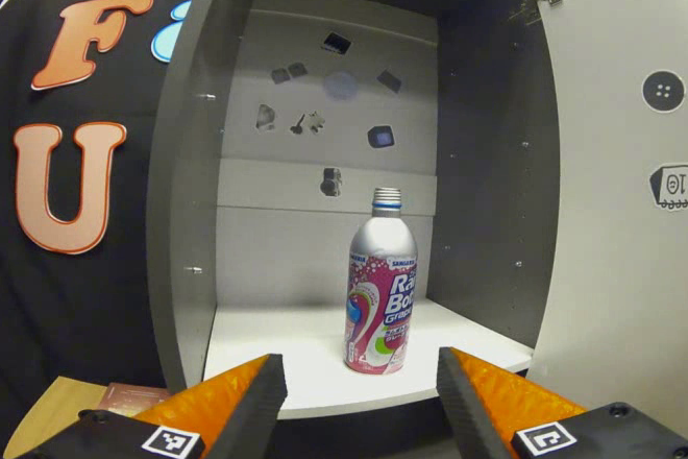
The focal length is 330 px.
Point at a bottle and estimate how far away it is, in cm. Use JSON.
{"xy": [384, 249], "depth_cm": 28.9}
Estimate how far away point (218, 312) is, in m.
0.424
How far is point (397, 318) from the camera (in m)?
0.292
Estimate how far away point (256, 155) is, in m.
0.452
